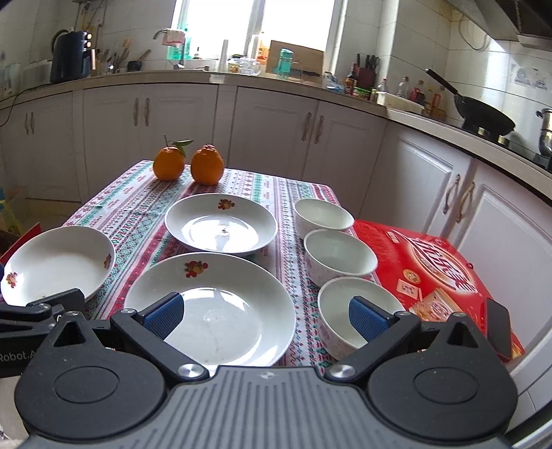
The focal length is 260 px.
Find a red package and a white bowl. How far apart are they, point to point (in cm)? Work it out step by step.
Red package: at (420, 268), depth ≈ 45.5 cm
White bowl: at (223, 223), depth ≈ 45.1 cm
Difference across the image ≈ 40.0 cm
Depth difference = 45.5 − 45.1 = 0.4 cm
Distance = √(difference across the image² + depth difference²) = √(40.0² + 0.4²) = 40.0 cm
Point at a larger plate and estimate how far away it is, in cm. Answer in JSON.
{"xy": [238, 311], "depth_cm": 28.8}
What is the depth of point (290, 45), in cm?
125.1
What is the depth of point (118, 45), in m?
1.107
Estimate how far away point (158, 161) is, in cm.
54.0
